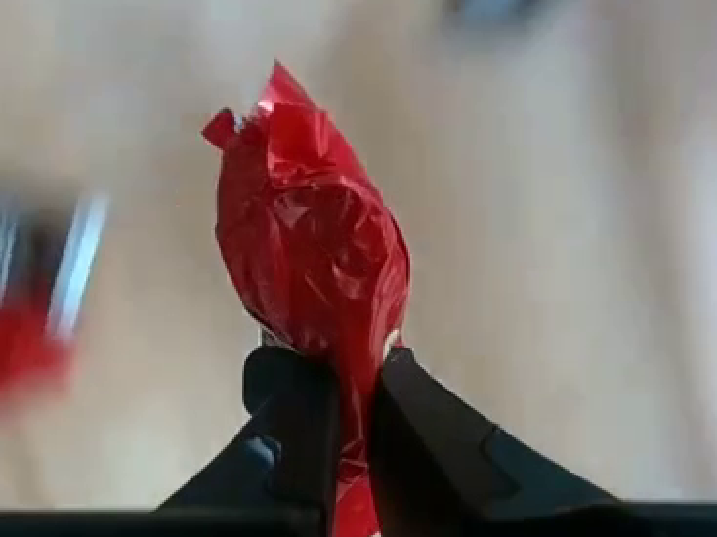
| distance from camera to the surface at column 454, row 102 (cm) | 19.6 |
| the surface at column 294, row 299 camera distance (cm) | 9.8 |
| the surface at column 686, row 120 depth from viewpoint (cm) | 21.1 |
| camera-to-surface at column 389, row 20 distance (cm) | 18.9 |
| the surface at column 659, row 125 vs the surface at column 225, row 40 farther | surface at column 659, row 125 |
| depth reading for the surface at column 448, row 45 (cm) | 19.3 |
